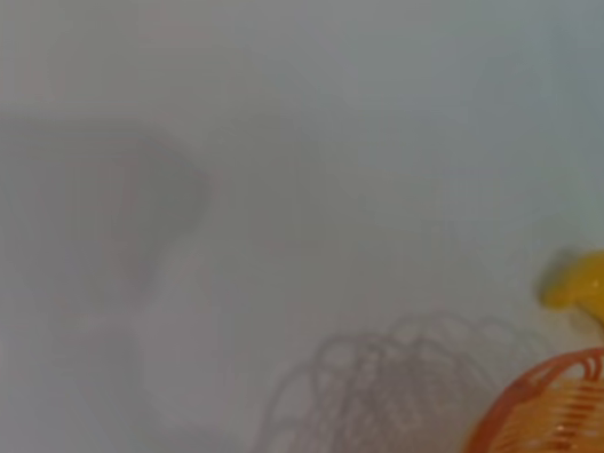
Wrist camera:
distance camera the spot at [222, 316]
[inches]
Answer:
8.5 in
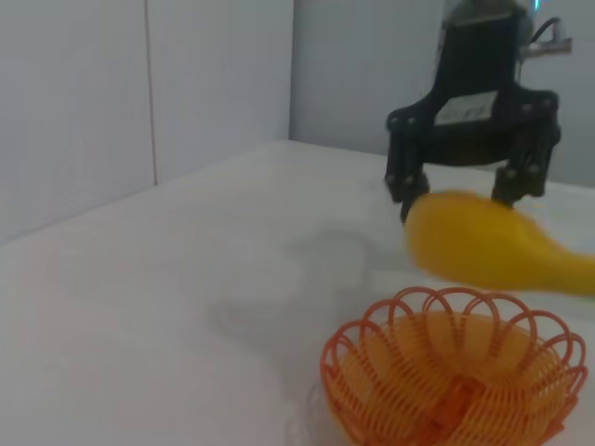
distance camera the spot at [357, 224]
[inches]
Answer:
24.5 in
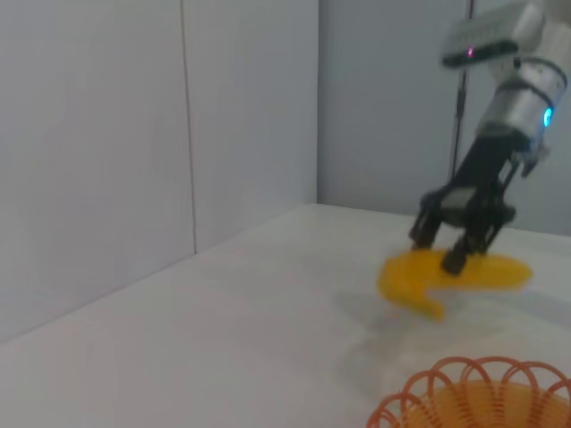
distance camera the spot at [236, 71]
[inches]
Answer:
29.9 in
